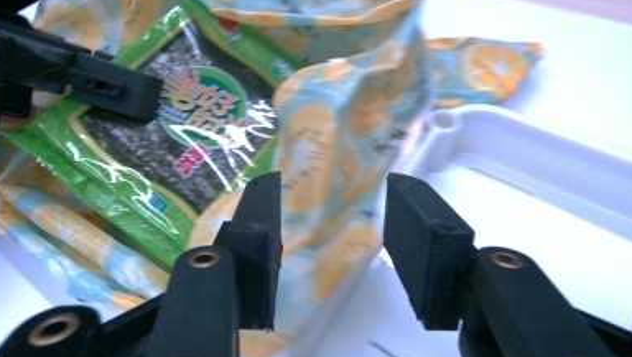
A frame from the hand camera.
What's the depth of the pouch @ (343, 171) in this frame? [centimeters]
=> Approx. 16.3 centimeters.
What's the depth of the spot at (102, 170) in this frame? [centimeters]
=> Approx. 17.8 centimeters.
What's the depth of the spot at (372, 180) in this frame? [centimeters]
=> Approx. 17.7 centimeters.
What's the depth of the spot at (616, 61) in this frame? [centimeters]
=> Approx. 26.9 centimeters.
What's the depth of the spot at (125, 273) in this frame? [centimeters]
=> Approx. 16.3 centimeters.
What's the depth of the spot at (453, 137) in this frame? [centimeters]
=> Approx. 20.2 centimeters.
